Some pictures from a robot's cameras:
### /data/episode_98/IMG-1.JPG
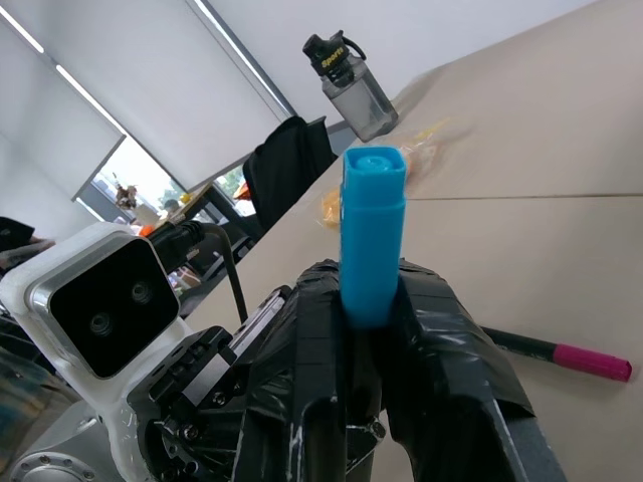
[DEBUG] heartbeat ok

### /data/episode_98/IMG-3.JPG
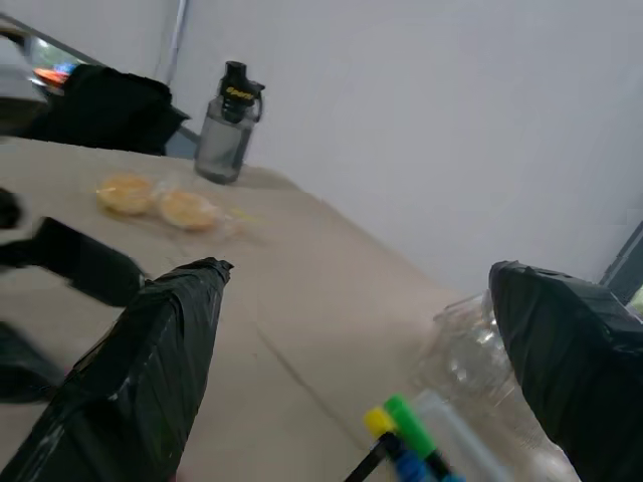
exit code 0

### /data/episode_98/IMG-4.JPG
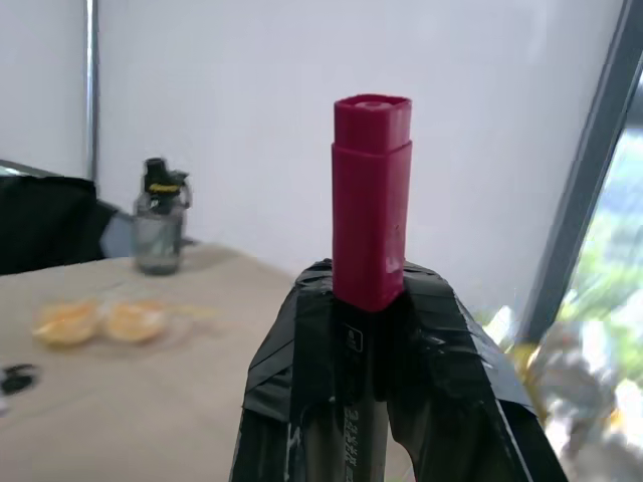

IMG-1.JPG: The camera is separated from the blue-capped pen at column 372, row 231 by 7 centimeters.
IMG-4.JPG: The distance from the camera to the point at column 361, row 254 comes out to 7 centimeters.
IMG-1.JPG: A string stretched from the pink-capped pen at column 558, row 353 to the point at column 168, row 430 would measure 19 centimeters.
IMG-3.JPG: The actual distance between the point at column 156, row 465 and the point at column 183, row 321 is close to 2 centimeters.
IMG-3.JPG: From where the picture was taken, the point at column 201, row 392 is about 8 centimeters away.
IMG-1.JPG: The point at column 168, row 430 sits 13 centimeters from the camera.
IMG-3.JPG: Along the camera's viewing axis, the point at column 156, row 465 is 6 centimeters out.
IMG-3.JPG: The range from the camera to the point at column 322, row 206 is 79 centimeters.
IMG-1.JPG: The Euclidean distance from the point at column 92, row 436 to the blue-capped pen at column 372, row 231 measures 17 centimeters.
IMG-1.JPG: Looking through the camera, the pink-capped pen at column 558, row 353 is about 21 centimeters away.
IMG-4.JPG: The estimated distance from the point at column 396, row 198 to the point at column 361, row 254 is 1 centimeter.
